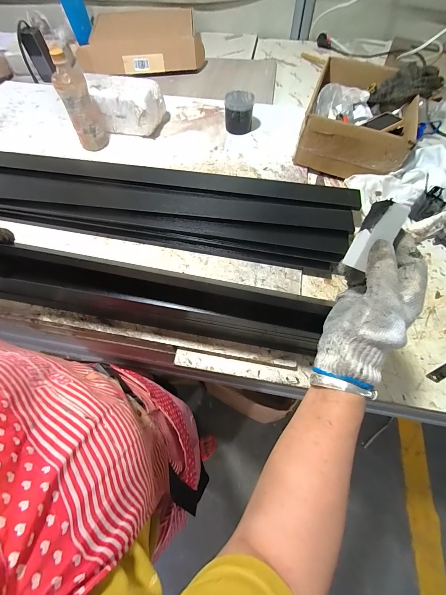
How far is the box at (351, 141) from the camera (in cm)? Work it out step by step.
Opposite edges: (373, 63), (343, 179)
Real size ≈ 31.6 cm
Apparent size = √((373 − 343)² + (179 − 63)²) = 120 px
Focal length ≈ 250 px
Depth = focal length × real size / apparent size = 250 × 31.6 / 120 = 65.8 cm
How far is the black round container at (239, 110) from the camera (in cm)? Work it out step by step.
Opposite edges: (239, 90), (239, 135)
Real size ≈ 12.9 cm
Apparent size = 135 − 90 = 45 px
Depth = focal length × real size / apparent size = 250 × 12.9 / 45 = 71.7 cm
